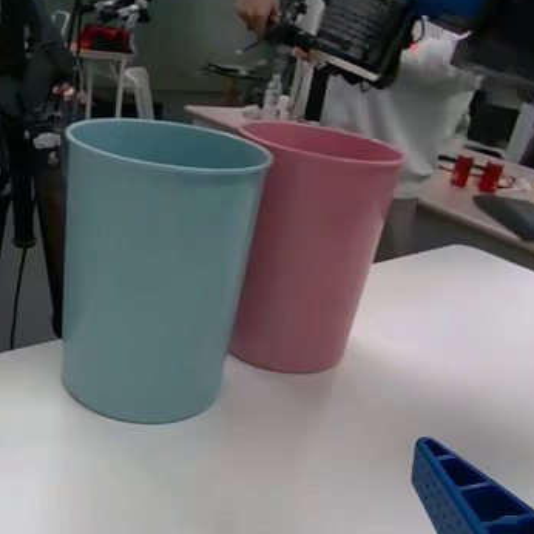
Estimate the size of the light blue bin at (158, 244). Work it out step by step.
Real size ≈ 25.7 cm
Edges: (164, 422), (169, 123)
Size in pixels = sqrt((169 - 164)^2 + (422 - 123)^2) = 299 px
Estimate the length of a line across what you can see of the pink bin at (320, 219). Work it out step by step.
Real size ≈ 24.8 cm
Edges: (309, 372), (323, 129)
Size in pixels = sqrt((323 - 309)^2 + (372 - 129)^2) = 243 px
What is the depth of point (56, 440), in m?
0.452
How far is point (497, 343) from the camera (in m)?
0.734
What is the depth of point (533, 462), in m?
0.523
